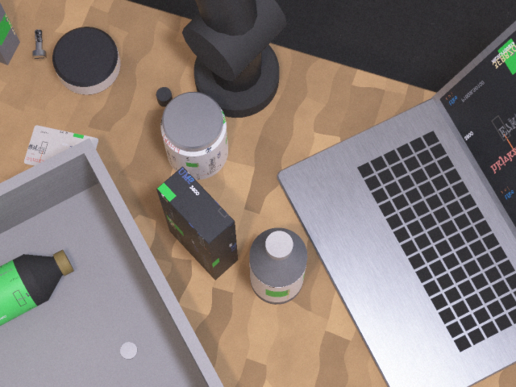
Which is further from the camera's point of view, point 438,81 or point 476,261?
point 438,81

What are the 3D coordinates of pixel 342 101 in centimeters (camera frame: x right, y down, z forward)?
(11.0, -12.1, 138.4)

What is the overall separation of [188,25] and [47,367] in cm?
44.5

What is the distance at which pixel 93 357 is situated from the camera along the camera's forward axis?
1.284 metres

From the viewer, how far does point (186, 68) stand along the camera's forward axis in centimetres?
139.8

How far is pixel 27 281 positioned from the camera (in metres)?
1.248

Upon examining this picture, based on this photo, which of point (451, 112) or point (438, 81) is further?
point (438, 81)

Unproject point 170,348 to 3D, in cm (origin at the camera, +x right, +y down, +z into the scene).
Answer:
(-10.6, 18.9, 128.7)

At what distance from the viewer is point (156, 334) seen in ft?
4.239

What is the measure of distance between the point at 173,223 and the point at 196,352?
164 mm

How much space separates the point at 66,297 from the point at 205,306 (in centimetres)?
17.3

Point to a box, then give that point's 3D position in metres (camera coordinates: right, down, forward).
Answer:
(199, 222), at (-0.063, 0.032, 1.146)

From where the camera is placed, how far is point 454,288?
1298 millimetres

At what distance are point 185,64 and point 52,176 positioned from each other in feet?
0.847

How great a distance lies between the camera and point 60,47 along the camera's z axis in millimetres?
1369

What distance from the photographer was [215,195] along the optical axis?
1347mm

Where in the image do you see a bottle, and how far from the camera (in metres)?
(30, 282), 1.248 metres

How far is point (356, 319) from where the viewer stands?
128.8 cm

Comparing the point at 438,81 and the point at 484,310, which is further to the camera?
the point at 438,81
